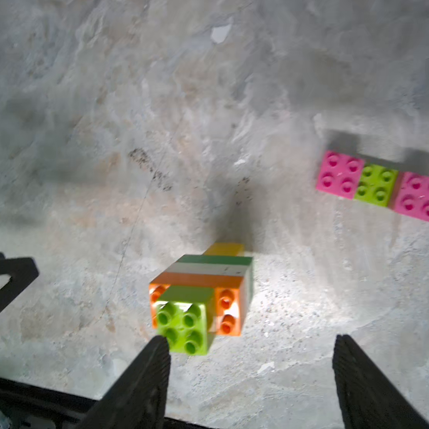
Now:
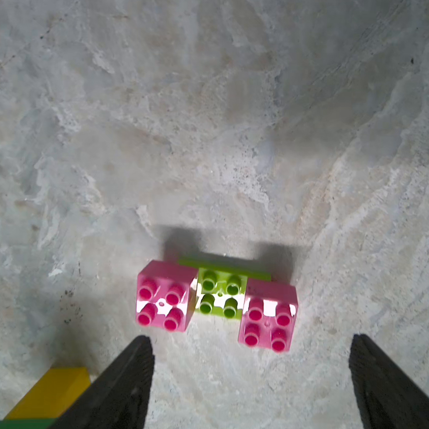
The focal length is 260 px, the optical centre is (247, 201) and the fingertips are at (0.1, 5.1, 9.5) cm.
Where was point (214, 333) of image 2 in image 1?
[355, 223]
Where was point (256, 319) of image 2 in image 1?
[415, 189]
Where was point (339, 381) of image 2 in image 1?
out of view
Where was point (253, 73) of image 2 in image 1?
[422, 19]
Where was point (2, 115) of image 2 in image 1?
[232, 42]
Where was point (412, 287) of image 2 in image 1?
out of view
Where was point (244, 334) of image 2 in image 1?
[402, 202]
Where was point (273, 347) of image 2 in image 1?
[427, 214]
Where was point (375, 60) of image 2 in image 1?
out of view
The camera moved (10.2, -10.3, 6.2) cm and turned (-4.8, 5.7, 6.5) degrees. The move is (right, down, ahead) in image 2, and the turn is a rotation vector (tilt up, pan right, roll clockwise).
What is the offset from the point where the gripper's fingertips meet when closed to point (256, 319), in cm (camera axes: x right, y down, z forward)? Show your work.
In image 1: (415, 189)
Lens distortion: small
With the camera's turn undone = (415, 189) rotated by (4.8, -5.7, -6.5) degrees = (378, 152)
Disparity in y = 152 - 319 = -167 px
Pixels from centre = 152 - 201 = -49 px
Depth = (focal length * move down - pixels from centre * move ahead) / disparity = (260 * (-10.3) - (-49) * 6.2) / (-167) = (-2678 - (-303.8)) / (-167) = -2374.2 / (-167) = 14.2 cm
Right of the camera ~ 0.5 cm
Down from the camera ~ 6.0 cm
From the fingertips = (right, down, depth) - fingertips = (0.5, 6.0, 14.2) - (0.1, 5.1, 9.5) = (0.4, 0.9, 4.7) cm
Would closing now pinch that exact spot? no
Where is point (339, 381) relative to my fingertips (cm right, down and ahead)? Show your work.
In image 1: out of view, so can't triangulate
Depth ~ 19.7 cm
Right of the camera ~ 7.0 cm
Down from the camera ~ 12.7 cm
From the fingertips = (right, down, depth) - fingertips = (7.0, 12.7, 19.7) - (0.1, 5.1, 9.5) = (6.9, 7.6, 10.2) cm
Would closing now pinch that exact spot? no
